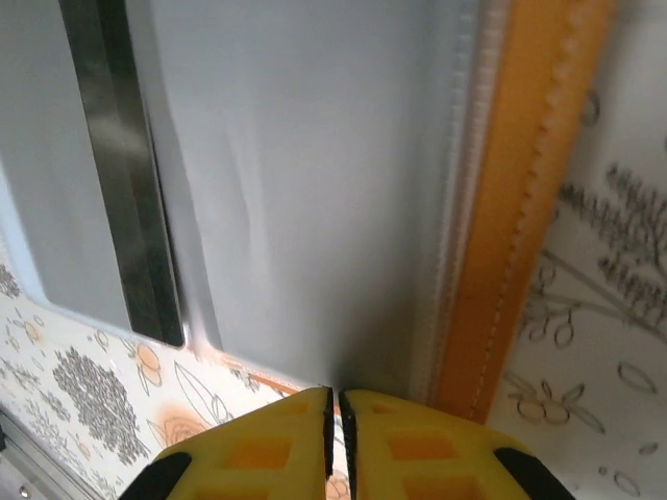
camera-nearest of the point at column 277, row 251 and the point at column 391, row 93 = The point at column 391, row 93.
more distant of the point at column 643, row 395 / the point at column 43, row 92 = The point at column 43, row 92.
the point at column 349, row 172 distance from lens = 3.0 in.
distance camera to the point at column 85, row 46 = 3.5 in.
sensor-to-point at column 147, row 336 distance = 4.7 in.
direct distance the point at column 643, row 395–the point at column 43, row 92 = 5.6 in.
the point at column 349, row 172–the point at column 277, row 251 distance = 1.0 in.
